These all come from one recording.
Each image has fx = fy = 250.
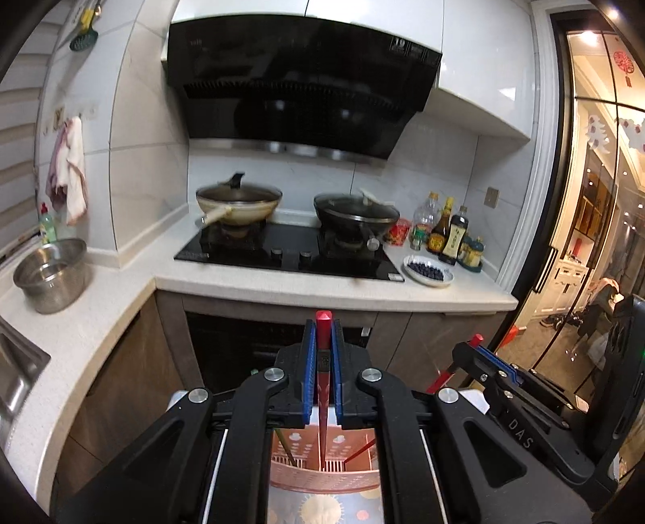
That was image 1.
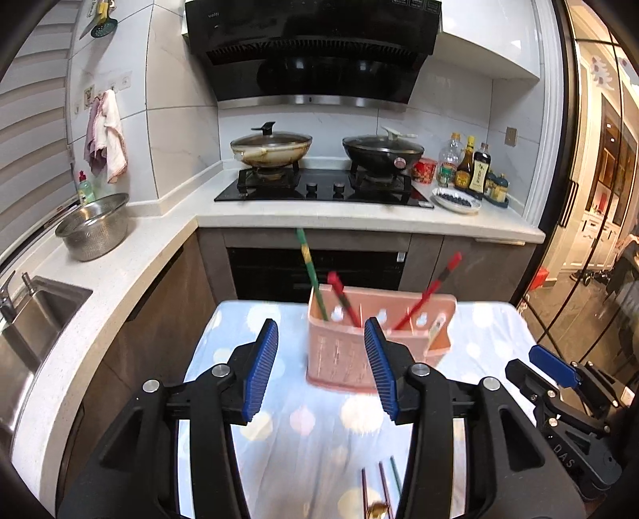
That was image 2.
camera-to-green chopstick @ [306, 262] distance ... 28.3 centimetres
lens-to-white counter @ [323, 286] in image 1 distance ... 70.0 centimetres
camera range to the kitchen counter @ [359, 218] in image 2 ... 68.7 centimetres
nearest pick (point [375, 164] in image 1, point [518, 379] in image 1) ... point [518, 379] in image 1
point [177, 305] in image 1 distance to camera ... 65.0 centimetres
